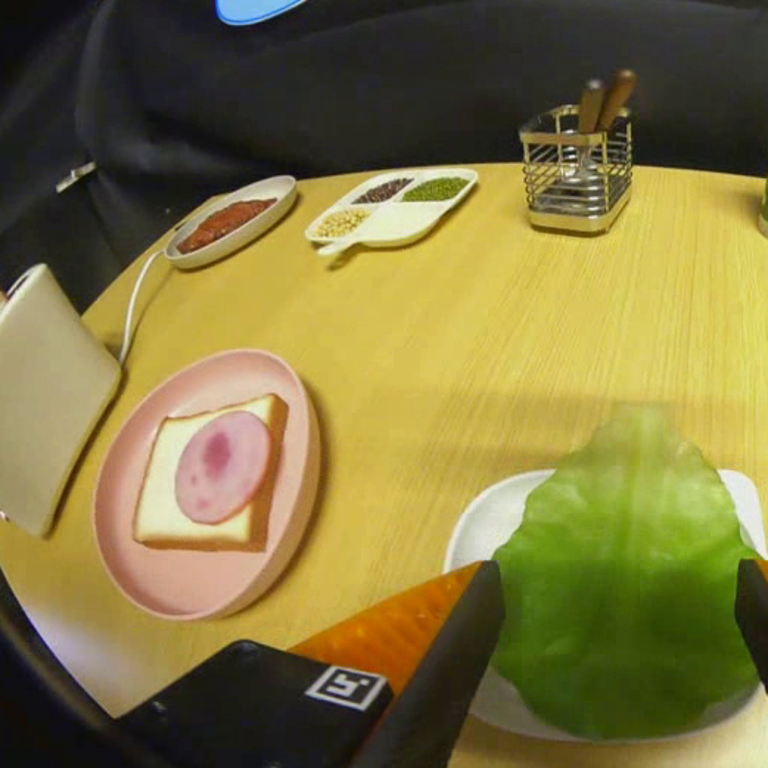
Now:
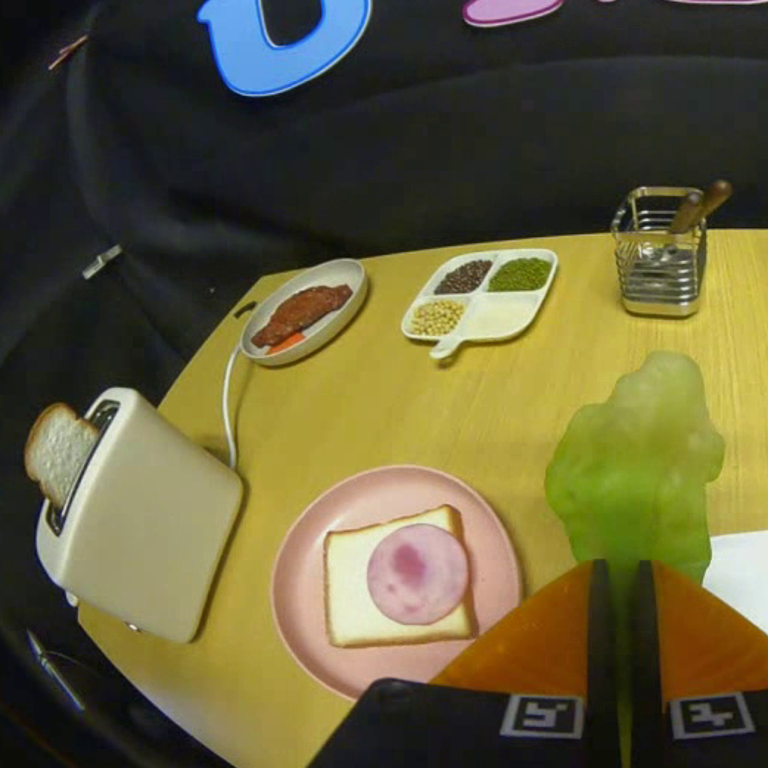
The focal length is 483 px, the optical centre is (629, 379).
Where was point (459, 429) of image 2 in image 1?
[321, 329]
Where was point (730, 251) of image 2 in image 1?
[663, 185]
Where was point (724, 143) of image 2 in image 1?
[678, 83]
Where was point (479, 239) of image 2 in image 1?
[416, 164]
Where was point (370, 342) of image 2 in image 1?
[276, 248]
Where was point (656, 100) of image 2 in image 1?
[615, 36]
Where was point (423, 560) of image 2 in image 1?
[230, 451]
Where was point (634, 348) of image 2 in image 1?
[528, 260]
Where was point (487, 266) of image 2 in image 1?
[407, 182]
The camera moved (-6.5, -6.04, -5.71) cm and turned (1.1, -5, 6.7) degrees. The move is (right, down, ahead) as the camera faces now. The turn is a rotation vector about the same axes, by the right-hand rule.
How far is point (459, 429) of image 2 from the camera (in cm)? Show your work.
Match in image 1: (321, 329)
Lens distortion: too large to triangulate
Estimated depth ≈ 39.1 cm
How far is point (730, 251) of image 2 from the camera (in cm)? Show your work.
Match in image 1: (663, 185)
Lens distortion: too large to triangulate
Estimated depth ≈ 53.8 cm
